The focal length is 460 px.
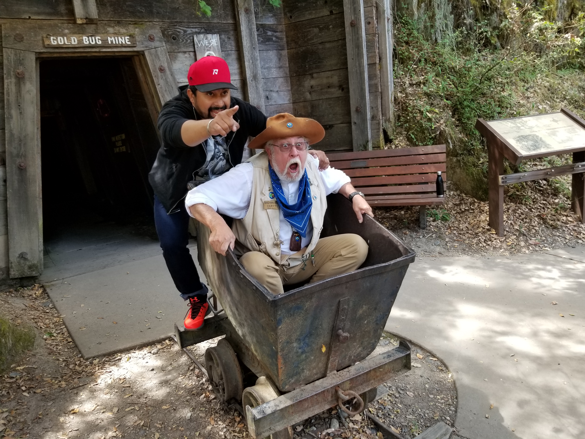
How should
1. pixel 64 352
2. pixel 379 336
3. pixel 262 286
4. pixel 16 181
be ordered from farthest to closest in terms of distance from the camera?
pixel 16 181, pixel 64 352, pixel 379 336, pixel 262 286

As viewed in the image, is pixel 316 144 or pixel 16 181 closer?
pixel 16 181

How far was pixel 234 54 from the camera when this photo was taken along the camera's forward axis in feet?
17.9

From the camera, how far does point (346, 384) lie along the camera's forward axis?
2.20 m

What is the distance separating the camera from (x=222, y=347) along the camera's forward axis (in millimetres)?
2715

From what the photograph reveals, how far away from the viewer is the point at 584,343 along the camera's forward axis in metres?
3.15

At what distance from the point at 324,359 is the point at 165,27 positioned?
4165mm

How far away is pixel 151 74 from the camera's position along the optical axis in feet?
16.0

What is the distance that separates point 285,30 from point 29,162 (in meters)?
3.51

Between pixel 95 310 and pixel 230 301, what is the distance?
234 cm

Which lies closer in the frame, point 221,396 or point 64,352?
point 221,396

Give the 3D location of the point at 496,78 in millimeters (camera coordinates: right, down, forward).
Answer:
(3180, -2189, 7098)

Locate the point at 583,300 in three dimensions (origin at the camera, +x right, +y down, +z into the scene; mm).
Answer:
(2402, 668, 3766)

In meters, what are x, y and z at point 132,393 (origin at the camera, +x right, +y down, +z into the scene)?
(-1.02, 1.11, 2.91)

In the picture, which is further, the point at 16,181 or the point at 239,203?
the point at 16,181

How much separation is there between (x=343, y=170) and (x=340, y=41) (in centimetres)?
161

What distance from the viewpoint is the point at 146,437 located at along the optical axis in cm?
252

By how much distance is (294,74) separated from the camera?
6.12 m

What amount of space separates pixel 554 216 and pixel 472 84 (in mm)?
2401

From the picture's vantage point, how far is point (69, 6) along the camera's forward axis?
4.34 meters

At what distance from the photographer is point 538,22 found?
313 inches

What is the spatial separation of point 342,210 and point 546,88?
6.88 metres

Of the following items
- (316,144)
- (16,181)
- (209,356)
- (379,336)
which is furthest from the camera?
(316,144)
